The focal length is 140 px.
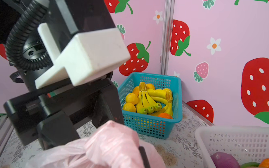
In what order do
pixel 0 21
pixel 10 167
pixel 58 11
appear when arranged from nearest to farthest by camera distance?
pixel 58 11 < pixel 0 21 < pixel 10 167

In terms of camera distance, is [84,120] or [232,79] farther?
[232,79]

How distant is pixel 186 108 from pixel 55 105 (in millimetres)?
629

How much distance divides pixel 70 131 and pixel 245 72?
1.763ft

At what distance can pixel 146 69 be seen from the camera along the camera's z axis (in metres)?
0.798

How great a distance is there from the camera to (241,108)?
0.471m

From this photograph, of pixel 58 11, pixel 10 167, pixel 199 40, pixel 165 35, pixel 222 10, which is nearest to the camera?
pixel 58 11

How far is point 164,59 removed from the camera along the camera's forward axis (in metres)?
0.801

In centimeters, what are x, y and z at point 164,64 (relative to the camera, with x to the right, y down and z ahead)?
(17.9, -11.1, 81.1)

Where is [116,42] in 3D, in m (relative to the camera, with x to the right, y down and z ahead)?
(-0.011, -0.024, 0.080)

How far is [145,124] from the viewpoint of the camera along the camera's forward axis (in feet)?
1.529

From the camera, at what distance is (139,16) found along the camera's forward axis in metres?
0.668

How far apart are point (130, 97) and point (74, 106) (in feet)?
1.572

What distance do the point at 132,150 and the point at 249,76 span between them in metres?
0.522

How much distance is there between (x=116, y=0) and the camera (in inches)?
23.57

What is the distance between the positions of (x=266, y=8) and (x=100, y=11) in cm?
51.4

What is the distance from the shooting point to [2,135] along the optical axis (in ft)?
1.646

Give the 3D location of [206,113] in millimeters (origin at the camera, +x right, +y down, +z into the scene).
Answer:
(324, 123, 613)

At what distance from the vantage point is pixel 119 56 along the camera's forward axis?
8.2cm

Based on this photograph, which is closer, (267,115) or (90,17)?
(90,17)

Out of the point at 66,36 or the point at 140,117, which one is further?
the point at 140,117

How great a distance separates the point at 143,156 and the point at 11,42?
11.7 centimetres

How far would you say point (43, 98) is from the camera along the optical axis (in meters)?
0.117
